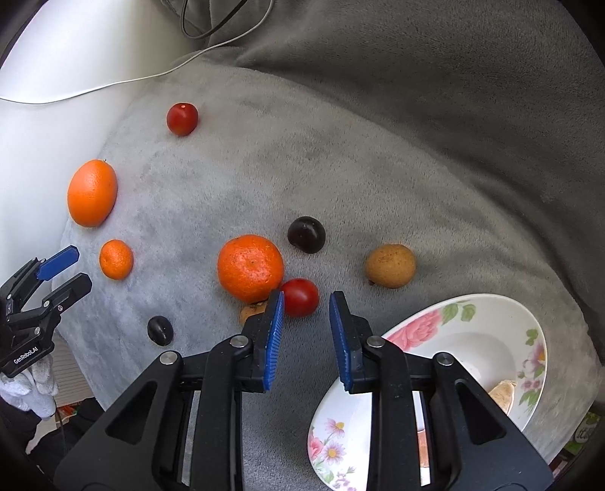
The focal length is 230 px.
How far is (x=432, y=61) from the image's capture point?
3.66 inches

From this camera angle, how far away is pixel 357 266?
0.14 meters

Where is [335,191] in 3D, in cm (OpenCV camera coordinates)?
(2.1, -3.1, 15.3)

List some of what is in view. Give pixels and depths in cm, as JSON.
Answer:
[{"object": "brown fruit", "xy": [390, 265], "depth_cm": 11.7}, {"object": "floral plate", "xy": [492, 340], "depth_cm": 10.4}, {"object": "dark grape", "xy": [160, 331], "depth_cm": 14.6}, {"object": "larger mandarin", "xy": [250, 267], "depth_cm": 12.6}, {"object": "dark plum", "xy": [306, 234], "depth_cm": 13.6}, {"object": "red cherry tomato", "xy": [301, 297], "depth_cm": 12.9}]

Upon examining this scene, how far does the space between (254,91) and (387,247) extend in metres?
0.18

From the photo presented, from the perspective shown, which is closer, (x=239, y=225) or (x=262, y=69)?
(x=239, y=225)

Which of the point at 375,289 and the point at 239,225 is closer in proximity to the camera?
the point at 375,289

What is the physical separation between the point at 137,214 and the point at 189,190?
0.07 meters

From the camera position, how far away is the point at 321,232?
137 mm

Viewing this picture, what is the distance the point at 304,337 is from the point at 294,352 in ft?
0.04

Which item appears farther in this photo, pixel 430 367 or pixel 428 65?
pixel 428 65

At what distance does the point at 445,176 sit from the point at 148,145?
28.2cm

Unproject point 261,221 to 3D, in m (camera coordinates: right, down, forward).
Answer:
(-0.029, -0.012, 0.158)

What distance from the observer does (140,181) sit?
0.623 ft

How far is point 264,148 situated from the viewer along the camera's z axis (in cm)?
16.7

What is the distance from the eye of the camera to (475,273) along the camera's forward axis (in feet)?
0.41

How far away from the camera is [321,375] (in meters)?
0.13

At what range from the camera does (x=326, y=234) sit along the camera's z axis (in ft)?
0.49
